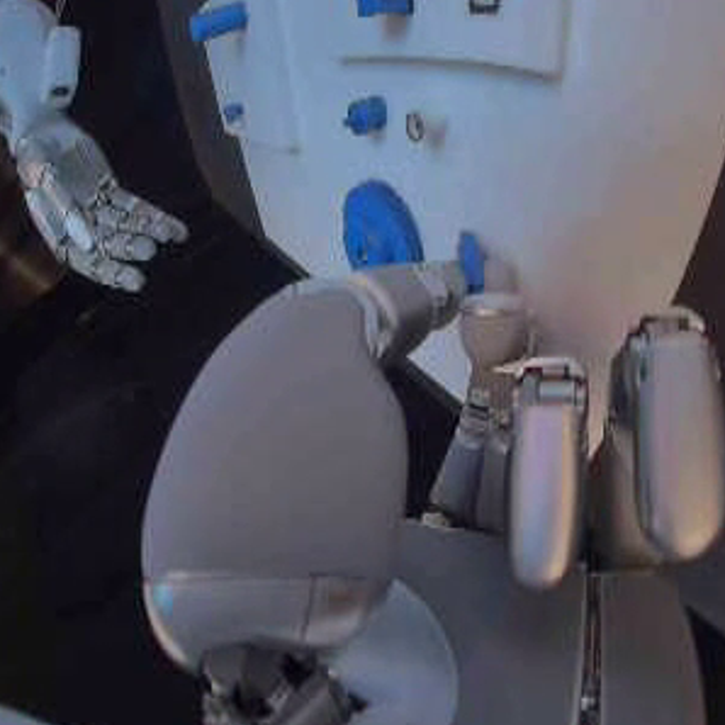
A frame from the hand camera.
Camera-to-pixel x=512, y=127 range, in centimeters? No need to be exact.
10 cm
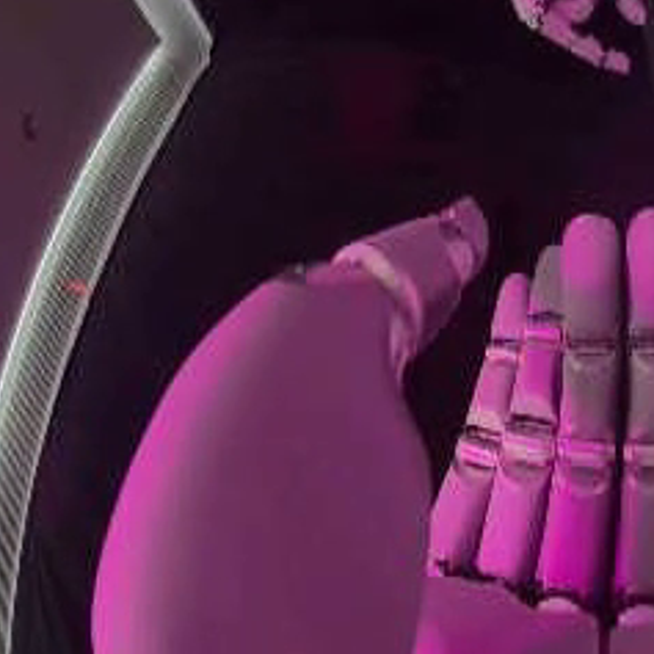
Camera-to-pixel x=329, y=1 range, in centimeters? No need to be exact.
124 cm
